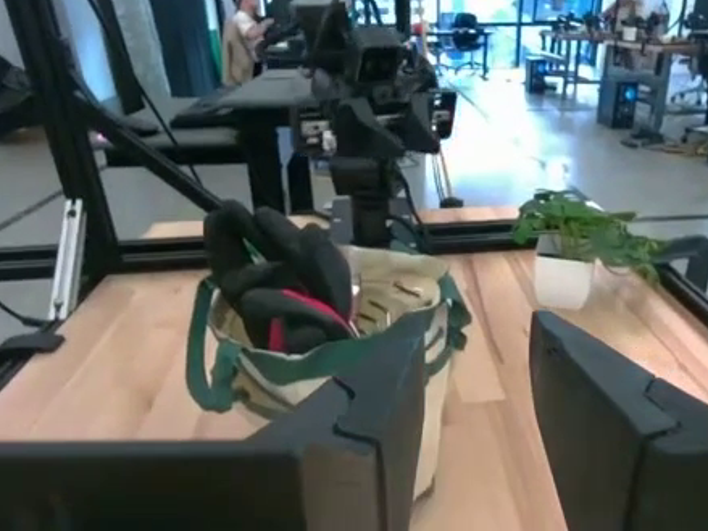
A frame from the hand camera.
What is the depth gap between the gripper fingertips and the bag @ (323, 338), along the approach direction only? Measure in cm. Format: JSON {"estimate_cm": 17.0}
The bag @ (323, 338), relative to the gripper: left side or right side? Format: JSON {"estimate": "left"}
